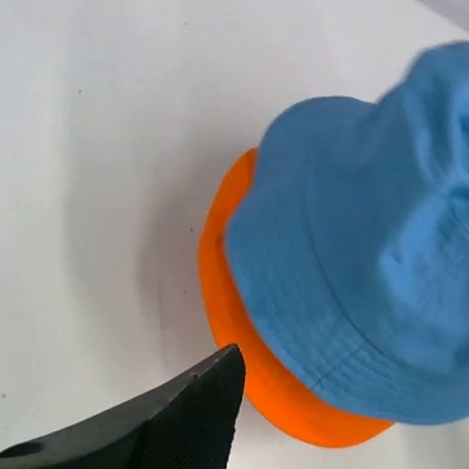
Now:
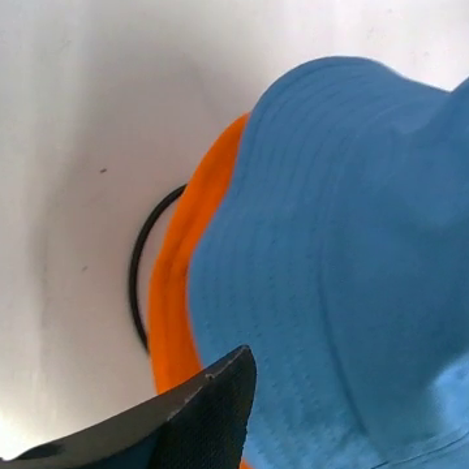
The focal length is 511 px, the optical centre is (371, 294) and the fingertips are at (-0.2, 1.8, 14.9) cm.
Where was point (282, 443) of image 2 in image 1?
[294, 335]
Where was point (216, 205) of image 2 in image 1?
[242, 196]
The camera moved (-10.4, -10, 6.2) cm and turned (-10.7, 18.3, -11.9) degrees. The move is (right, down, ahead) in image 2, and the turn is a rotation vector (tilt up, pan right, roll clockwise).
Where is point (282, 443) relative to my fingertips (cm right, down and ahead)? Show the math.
Match in image 1: (294, 335)
Lens distortion: small
Without the rotation = (294, 335) rotated by (10.7, -18.3, 11.9) degrees = (114, 201)
Disparity in y = 201 - 443 = -242 px
Pixels from centre = 201 - 294 = -93 px
Depth = (focal length * move down - pixels from centre * move ahead) / disparity = (511 * (-10) - (-93) * 6.2) / (-242) = (-5110 - (-576.6)) / (-242) = -4533.4 / (-242) = 18.7 cm
Right of the camera = (x - centre x) * depth / focal length = (282 - 371) * 18.7 / 511 = -3.3 cm
Down from the camera = (y - centre y) * depth / focal length = (443 - 294) * 18.7 / 511 = 5.5 cm
From the fingertips = (right, down, depth) - fingertips = (-3.3, 5.5, 18.7) - (-0.2, 1.8, 14.9) = (-3.1, 3.7, 3.8) cm
Would the fingertips close on that exact spot? no
